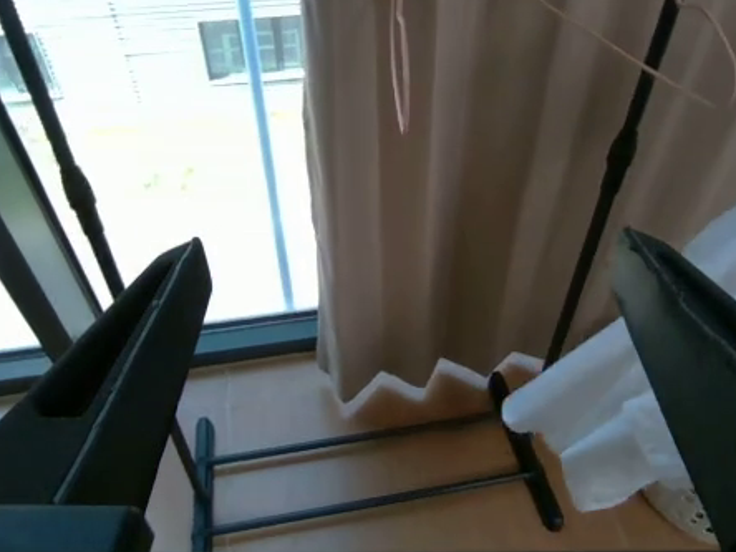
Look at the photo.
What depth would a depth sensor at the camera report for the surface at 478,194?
1.13 metres
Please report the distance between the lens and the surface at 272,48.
1.09 metres
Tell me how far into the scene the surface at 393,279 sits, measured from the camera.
1.24 metres
